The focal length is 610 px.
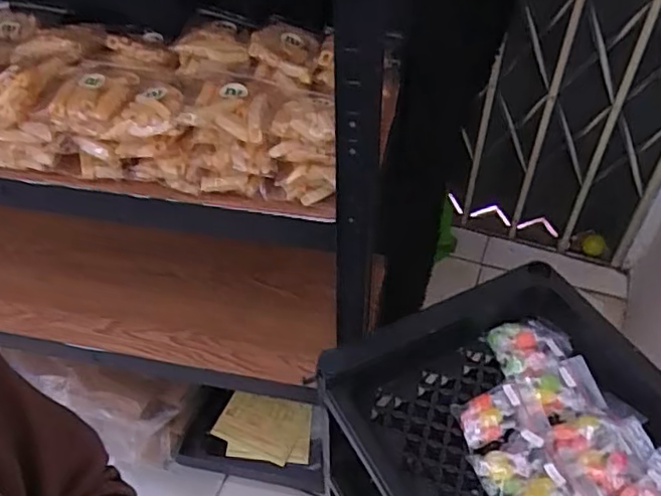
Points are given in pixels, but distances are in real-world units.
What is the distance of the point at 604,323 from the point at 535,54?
1.12m

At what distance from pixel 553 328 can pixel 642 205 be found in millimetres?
1326

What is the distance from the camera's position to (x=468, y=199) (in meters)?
2.06

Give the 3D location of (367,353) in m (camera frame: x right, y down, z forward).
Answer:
(0.034, 0.096, 0.550)

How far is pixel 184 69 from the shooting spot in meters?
0.77

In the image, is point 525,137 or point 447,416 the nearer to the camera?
point 447,416

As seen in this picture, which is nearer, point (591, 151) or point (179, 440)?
point (179, 440)

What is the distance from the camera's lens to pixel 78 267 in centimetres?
119.2

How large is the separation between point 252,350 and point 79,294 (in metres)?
0.37

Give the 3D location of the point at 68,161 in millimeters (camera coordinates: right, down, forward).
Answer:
(-306, -101, 707)

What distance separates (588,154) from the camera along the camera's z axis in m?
1.75

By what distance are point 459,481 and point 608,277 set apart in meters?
1.58

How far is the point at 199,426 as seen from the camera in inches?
50.79

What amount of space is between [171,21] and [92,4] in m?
0.12

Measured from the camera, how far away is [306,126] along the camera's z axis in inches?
24.45

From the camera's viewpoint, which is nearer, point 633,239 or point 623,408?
point 623,408

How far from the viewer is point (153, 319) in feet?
3.57

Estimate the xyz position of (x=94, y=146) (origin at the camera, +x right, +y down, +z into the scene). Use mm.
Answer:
(-267, -114, 683)

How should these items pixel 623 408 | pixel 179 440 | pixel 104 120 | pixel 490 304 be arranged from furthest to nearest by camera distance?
pixel 179 440, pixel 104 120, pixel 490 304, pixel 623 408

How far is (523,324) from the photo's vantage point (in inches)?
23.78

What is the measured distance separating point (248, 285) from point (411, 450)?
645 mm

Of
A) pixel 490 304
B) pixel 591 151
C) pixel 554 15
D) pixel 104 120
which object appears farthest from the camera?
pixel 591 151

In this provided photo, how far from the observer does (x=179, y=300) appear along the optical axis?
1.11 meters
